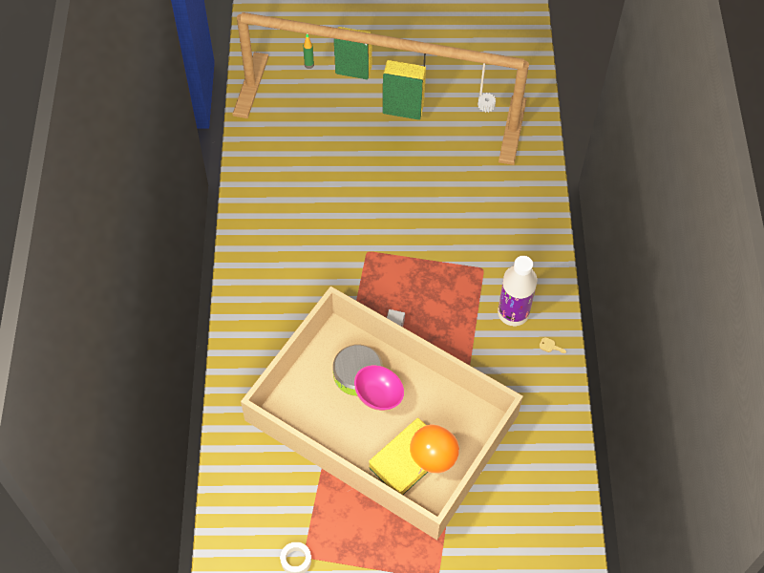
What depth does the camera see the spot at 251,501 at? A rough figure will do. 2.0 metres
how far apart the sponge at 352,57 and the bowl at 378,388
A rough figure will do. 0.6 metres
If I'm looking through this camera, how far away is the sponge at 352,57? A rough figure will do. 2.3 metres
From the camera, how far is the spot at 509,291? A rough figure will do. 2.0 metres
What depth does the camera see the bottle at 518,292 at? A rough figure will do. 2.0 metres
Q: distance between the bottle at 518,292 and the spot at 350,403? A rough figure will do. 0.3 metres
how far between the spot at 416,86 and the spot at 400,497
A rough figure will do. 0.8 metres
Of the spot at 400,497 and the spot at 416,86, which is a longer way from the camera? the spot at 416,86
